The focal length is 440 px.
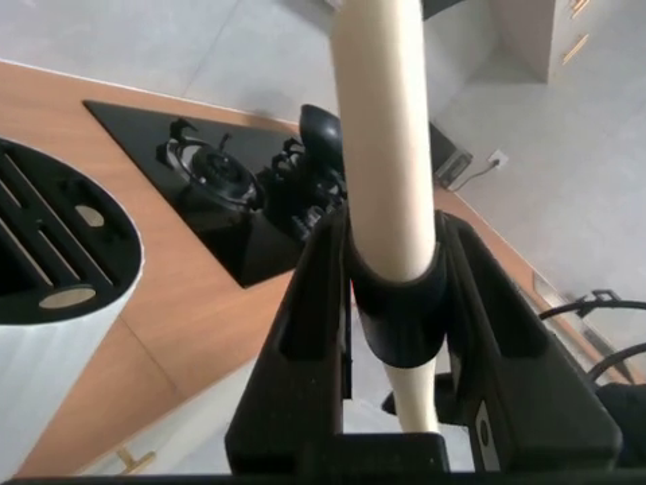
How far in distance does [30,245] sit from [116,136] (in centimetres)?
56.2

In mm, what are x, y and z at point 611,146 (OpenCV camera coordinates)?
(1367, -457, 1954)

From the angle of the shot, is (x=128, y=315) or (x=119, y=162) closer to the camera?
(x=128, y=315)

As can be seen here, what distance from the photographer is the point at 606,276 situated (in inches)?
78.77

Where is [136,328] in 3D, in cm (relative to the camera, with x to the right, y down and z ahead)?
(-20.1, 9.3, 49.1)

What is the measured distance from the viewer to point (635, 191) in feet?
6.357

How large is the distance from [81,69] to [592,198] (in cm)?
211.5

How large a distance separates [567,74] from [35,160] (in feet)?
7.526

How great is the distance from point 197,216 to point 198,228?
29 millimetres

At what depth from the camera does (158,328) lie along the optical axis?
51.0 cm

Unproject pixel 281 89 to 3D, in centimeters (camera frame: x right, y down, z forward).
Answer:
(-11.3, -43.2, 125.6)

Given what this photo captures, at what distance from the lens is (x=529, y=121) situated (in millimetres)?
2086

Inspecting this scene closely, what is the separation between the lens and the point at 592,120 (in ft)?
6.466

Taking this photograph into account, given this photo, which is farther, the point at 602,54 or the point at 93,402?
the point at 602,54

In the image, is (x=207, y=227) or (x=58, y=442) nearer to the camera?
(x=58, y=442)

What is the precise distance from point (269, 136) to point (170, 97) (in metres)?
0.273

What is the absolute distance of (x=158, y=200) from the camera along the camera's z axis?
2.263 ft

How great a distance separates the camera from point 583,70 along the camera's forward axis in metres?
1.958

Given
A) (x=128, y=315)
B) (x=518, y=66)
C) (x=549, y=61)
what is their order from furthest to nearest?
(x=518, y=66) > (x=549, y=61) > (x=128, y=315)

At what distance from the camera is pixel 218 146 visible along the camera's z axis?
3.111 ft

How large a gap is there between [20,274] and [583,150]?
231.4 cm

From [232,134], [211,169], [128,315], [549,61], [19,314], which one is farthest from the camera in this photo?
[549,61]

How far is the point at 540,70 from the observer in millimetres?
1910
